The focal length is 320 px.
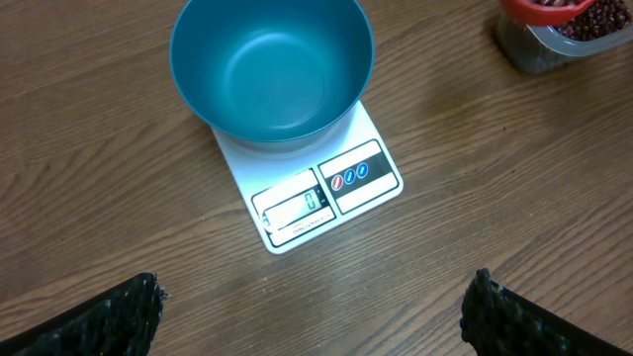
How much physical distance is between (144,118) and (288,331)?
0.270 metres

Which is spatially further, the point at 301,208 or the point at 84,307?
the point at 301,208

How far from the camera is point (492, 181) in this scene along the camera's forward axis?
349 millimetres

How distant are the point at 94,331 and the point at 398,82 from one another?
367 mm

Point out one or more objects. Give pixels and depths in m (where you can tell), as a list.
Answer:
- sky-blue bowl (272, 68): 0.325 m
- clear container (554, 44)
- white scale (326, 198): 0.319 m

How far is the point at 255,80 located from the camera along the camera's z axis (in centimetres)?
32.1

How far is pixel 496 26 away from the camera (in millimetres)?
399

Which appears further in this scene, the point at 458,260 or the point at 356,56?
the point at 458,260

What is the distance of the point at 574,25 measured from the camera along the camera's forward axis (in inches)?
14.35

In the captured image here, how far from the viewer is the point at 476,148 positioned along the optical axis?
35.8 centimetres

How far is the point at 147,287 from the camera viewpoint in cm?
8.9

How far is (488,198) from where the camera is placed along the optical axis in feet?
1.131

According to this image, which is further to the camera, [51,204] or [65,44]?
[65,44]

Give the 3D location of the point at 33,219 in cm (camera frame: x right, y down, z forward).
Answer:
(-28.6, 4.0, 31.9)

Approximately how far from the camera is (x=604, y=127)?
37.2 centimetres

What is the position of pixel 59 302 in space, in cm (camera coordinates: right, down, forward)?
(-24.5, 11.7, 30.1)

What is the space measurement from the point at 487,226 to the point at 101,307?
35.0 cm

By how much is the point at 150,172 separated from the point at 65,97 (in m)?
0.135
